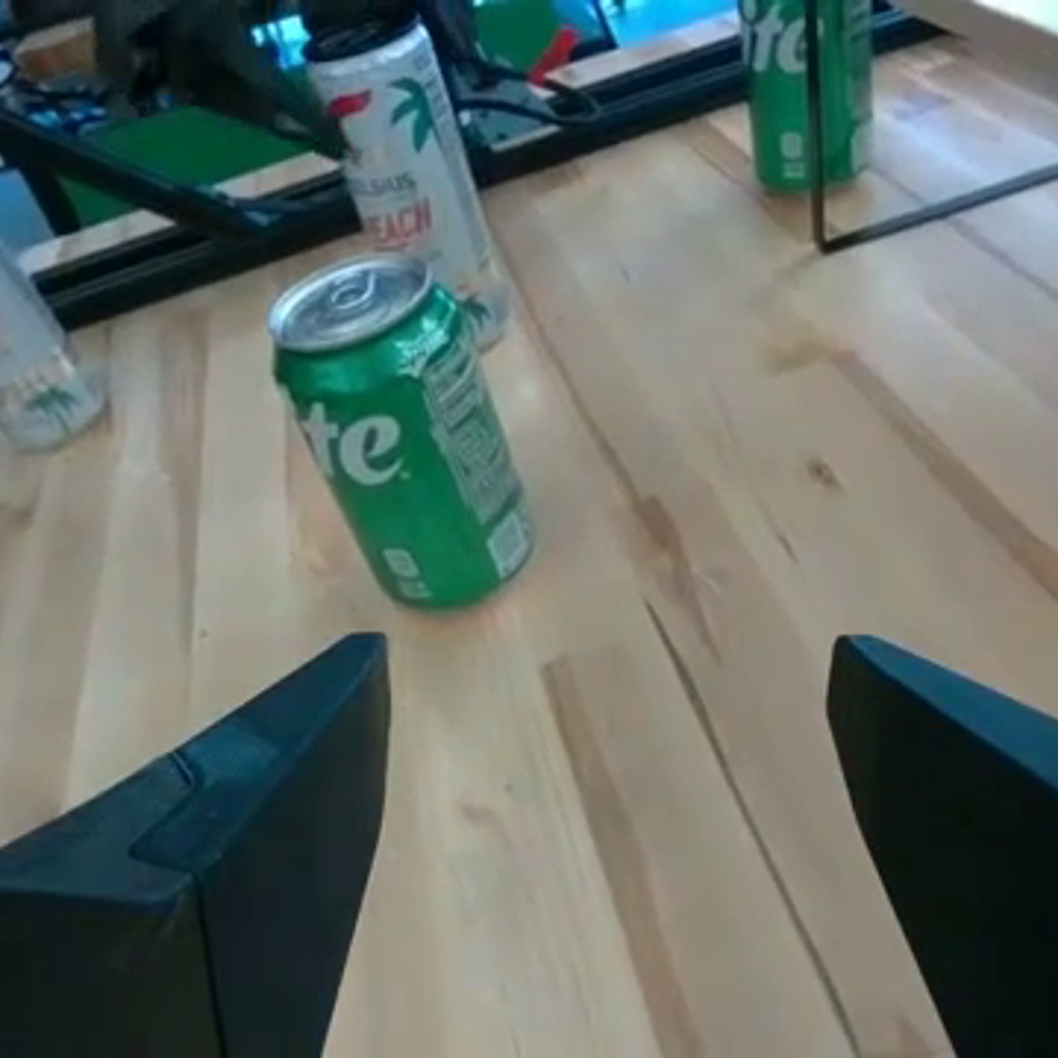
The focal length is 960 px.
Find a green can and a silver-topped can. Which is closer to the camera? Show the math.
Green can: at (780, 72), depth ≈ 48.1 cm
Silver-topped can: at (377, 77), depth ≈ 39.9 cm
Compare the depths: 39.9 < 48.1
Closer to the camera: silver-topped can
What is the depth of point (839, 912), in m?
0.252
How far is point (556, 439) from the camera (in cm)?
42.7
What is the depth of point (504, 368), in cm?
47.8
